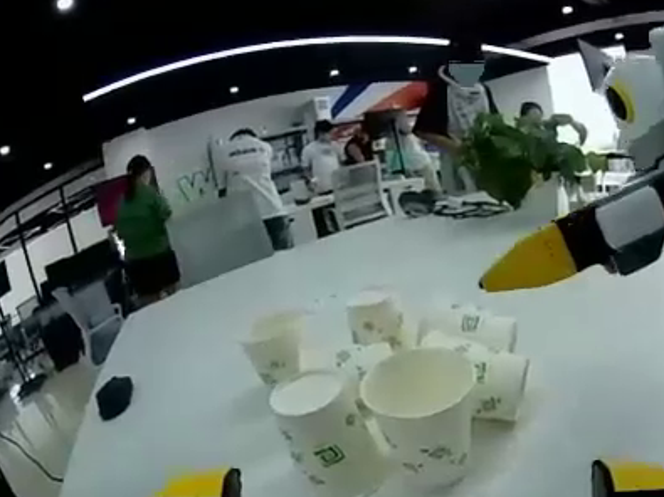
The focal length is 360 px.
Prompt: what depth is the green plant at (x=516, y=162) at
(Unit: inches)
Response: 29.1 inches or so.

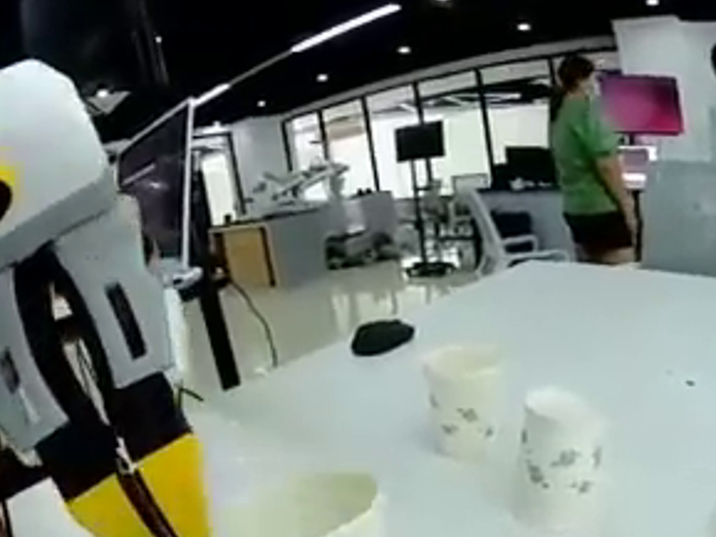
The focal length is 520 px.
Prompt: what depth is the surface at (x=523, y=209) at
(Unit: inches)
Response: 171.5 inches or so.

